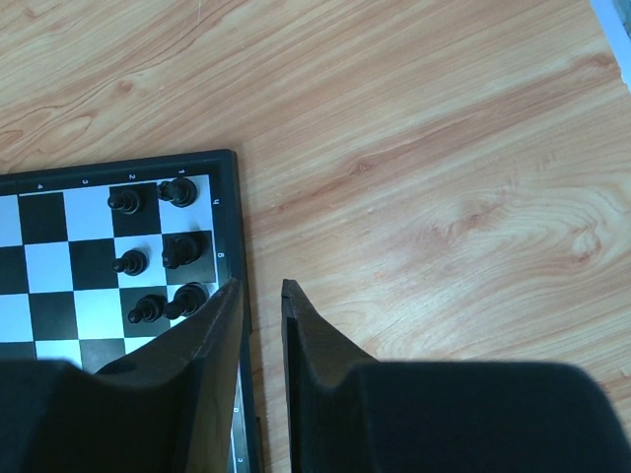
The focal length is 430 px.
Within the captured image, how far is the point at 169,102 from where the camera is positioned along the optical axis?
26.0 centimetres

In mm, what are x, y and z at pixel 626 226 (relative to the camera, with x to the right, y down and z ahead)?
(172, -6, 250)

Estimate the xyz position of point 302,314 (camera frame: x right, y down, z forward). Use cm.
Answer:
(-0.4, 1.9, 10.6)

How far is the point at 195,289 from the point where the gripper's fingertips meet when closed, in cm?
11.3

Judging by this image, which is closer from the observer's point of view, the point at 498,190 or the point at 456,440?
the point at 456,440

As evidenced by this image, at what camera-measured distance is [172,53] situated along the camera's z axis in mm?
258

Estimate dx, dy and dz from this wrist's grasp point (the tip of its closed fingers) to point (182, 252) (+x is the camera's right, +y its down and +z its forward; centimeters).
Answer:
(-5.6, -0.9, 8.8)

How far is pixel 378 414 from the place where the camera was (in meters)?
0.031

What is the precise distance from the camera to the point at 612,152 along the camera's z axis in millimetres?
247

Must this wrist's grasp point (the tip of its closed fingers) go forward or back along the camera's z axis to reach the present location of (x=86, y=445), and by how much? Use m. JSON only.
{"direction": "back", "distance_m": 0.110}

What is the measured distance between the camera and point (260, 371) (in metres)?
0.269

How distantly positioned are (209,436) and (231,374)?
0.124 feet

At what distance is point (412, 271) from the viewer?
25.9 cm

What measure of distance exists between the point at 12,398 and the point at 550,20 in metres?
0.294

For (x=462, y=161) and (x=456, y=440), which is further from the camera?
(x=462, y=161)

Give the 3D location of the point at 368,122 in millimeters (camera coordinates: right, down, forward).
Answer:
(30, -67, 254)

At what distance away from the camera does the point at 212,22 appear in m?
0.255

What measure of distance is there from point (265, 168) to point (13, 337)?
199 mm

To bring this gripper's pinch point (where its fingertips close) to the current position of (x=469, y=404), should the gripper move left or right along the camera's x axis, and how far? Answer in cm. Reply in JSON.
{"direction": "right", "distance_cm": 3.1}

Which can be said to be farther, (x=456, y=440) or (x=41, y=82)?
(x=41, y=82)

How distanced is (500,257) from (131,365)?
230 mm

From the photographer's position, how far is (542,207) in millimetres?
252

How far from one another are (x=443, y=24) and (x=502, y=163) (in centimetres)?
8.6

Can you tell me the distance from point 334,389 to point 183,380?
31 millimetres

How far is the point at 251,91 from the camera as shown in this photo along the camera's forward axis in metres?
0.257
